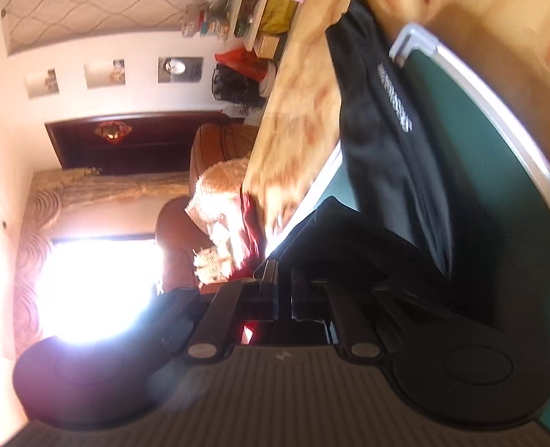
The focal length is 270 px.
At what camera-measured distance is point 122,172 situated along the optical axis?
2.656m

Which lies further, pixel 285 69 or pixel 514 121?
pixel 285 69

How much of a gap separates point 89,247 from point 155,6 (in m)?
2.221

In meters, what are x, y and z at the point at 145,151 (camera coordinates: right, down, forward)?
(-1.461, -0.793, 2.805)

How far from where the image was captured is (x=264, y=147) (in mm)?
647

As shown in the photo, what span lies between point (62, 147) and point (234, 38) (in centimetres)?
214.6

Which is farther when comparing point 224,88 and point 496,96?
point 224,88

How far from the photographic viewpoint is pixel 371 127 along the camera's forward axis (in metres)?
0.274

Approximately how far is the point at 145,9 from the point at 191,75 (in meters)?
0.694

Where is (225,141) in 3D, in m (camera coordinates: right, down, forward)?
(-0.299, -0.487, 1.596)

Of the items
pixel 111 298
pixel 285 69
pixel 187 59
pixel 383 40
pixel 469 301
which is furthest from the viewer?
pixel 111 298

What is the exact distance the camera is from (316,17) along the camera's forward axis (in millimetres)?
359

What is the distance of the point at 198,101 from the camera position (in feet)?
7.145

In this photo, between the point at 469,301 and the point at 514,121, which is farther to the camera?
the point at 469,301

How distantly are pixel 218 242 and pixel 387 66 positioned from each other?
146.6cm

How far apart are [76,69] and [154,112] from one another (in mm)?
858

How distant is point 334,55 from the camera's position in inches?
12.86

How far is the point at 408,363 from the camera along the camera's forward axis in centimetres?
5.1

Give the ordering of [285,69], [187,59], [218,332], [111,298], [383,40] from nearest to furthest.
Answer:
[218,332], [383,40], [285,69], [187,59], [111,298]

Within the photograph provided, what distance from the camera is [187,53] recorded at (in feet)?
5.551

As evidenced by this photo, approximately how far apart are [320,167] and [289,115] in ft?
0.509

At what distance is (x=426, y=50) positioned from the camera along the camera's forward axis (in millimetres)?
185

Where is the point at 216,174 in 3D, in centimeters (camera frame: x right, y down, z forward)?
(-31.5, -26.0, 145.7)
